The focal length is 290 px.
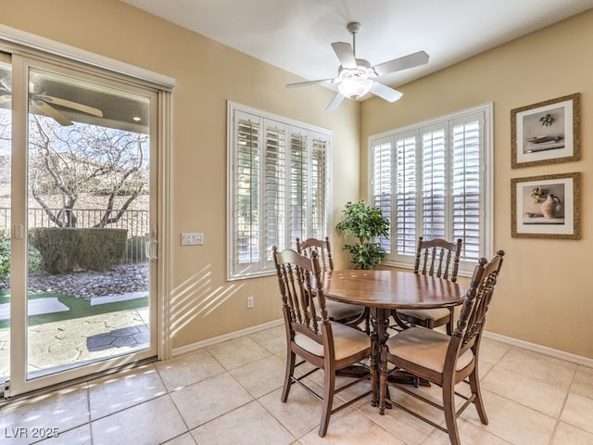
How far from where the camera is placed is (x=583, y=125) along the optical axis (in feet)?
8.28

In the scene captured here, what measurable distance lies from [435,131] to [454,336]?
277cm

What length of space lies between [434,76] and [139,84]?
3.28m

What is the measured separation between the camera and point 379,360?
195 cm

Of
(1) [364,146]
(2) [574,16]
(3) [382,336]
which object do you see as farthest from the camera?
(1) [364,146]

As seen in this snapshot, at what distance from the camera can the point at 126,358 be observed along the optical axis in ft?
8.13

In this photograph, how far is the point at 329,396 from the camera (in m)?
1.69

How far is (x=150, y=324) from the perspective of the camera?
2.62 meters

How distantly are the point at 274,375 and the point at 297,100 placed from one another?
10.1 feet

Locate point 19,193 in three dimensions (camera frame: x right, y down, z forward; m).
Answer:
(-1.96, -0.21, 2.03)

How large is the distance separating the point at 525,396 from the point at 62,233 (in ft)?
12.0

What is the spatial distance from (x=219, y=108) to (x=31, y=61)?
1.43 m

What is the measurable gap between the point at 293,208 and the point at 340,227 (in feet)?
2.62

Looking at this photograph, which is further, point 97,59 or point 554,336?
point 554,336

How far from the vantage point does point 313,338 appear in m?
1.77

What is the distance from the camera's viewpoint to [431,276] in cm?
259

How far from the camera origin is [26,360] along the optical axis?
209cm

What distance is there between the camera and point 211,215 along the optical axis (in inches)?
115

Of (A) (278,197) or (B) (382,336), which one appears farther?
(A) (278,197)

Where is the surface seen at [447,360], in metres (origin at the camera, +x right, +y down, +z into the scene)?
(0.80, 0.74, 1.53)

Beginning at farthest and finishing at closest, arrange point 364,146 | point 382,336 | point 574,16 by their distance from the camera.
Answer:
point 364,146 > point 574,16 > point 382,336

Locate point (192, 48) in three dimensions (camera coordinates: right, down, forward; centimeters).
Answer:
(-102, -169, 279)

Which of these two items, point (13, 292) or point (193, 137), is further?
point (193, 137)
